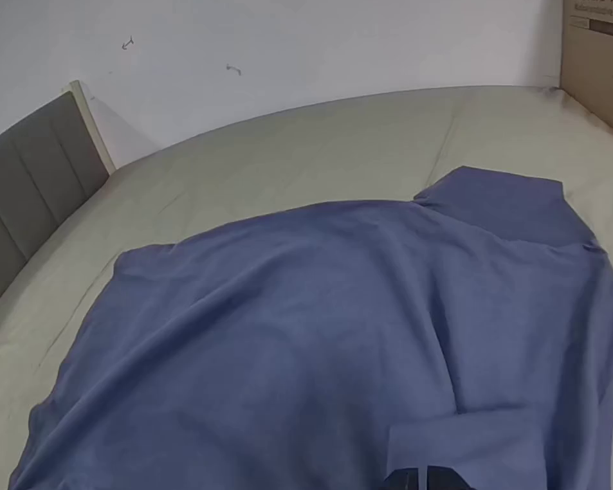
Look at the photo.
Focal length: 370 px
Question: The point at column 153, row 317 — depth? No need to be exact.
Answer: 0.41 meters

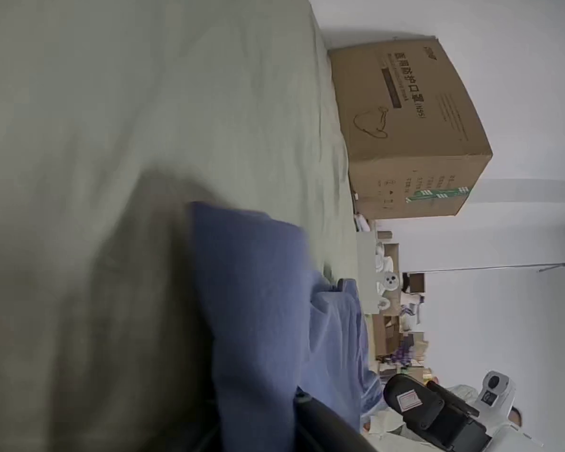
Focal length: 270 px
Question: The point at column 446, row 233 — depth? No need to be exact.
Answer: 2.75 meters

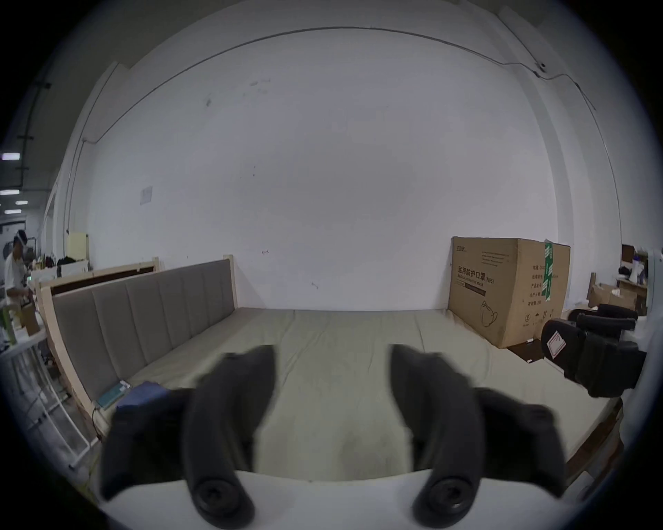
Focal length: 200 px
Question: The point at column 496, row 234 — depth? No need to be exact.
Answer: 1.11 meters

